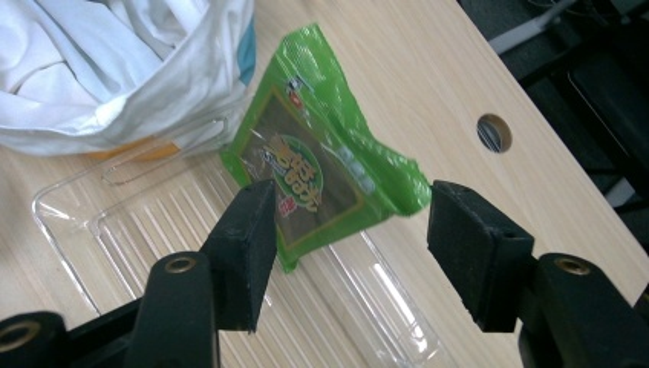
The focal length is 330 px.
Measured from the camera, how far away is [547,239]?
36.7 centimetres

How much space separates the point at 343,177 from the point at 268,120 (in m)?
0.064

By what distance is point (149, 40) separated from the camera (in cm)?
28.5

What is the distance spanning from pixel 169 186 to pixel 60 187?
3.00 inches

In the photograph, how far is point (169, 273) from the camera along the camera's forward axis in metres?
0.064

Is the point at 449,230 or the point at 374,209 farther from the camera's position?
the point at 374,209

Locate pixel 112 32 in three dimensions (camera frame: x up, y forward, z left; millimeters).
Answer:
(124, 271, 174)

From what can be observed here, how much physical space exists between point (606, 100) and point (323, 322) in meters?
0.910

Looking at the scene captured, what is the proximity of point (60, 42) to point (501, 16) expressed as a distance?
1590mm

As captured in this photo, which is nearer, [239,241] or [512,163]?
[239,241]

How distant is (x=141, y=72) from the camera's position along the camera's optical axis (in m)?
0.271

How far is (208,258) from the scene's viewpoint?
2.80 inches

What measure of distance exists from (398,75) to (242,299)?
34.3cm

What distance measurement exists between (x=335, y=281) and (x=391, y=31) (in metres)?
0.283

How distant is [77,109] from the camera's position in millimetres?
233

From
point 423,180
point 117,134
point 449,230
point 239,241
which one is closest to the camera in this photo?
point 239,241

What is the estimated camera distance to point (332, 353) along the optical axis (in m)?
0.274

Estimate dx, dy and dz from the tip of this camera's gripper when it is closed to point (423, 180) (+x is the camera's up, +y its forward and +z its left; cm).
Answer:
(0.8, 5.4, -4.1)

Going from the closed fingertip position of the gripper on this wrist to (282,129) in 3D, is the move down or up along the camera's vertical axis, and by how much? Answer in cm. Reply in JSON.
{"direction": "up", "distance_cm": 4.0}

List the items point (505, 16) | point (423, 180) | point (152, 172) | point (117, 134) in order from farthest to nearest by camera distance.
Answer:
1. point (505, 16)
2. point (152, 172)
3. point (117, 134)
4. point (423, 180)

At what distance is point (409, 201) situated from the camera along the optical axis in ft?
0.547

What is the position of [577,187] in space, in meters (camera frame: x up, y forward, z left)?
(-0.005, 0.400, -0.308)

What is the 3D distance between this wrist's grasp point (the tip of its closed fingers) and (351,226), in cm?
8.6

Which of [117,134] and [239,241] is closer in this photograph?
[239,241]

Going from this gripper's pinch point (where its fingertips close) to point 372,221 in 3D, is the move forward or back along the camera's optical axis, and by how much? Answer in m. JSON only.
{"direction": "forward", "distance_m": 0.071}

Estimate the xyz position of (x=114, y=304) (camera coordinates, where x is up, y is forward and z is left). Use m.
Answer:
(-0.088, 0.241, 0.153)

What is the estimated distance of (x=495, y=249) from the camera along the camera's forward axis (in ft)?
0.231
